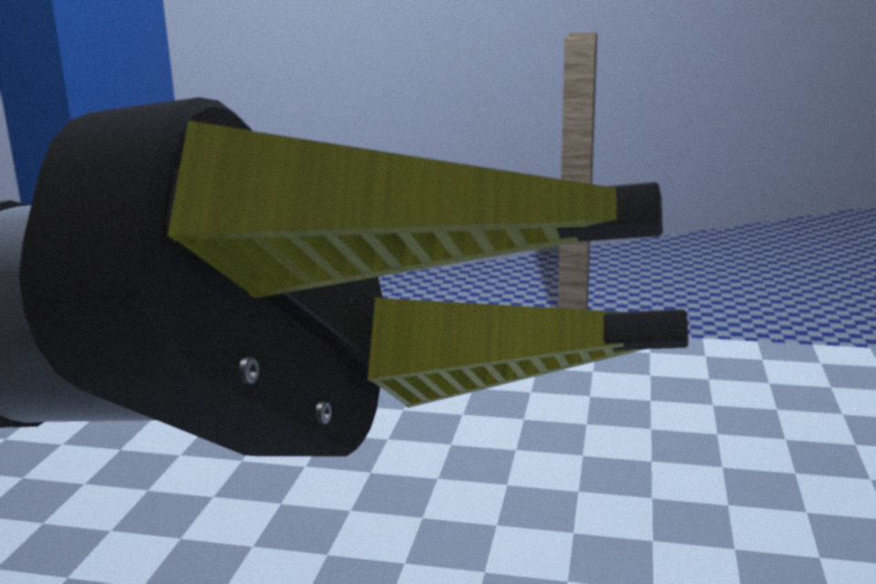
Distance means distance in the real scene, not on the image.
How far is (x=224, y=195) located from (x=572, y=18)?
3115 mm

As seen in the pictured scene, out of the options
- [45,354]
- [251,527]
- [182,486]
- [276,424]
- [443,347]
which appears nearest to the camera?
[45,354]

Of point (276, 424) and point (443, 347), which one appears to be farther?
point (443, 347)

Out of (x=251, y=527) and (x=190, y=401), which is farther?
(x=251, y=527)

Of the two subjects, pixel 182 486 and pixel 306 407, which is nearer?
pixel 306 407

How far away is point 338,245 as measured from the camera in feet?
0.50

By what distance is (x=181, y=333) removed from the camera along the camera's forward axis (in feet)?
0.52

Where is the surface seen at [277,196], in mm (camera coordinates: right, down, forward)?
(-25, -15, 147)

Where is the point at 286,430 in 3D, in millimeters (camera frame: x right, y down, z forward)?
(-32, 29, 194)

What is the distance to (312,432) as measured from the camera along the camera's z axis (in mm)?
203

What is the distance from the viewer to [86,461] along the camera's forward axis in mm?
434

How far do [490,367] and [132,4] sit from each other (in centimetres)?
168.5

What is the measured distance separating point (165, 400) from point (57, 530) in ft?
0.81

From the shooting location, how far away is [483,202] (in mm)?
147

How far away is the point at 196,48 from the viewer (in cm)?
270.1

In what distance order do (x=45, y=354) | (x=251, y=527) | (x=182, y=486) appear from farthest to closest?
(x=182, y=486) → (x=251, y=527) → (x=45, y=354)

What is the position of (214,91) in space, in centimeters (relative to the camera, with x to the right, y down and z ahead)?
(-66.4, -59.6, 275.7)

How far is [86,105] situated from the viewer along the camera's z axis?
1573 mm

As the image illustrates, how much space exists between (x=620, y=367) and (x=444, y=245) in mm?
384

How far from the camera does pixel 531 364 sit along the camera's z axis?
221mm

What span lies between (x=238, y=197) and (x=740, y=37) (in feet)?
11.51

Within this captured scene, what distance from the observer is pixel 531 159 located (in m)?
3.20

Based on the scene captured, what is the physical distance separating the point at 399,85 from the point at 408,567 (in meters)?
2.71
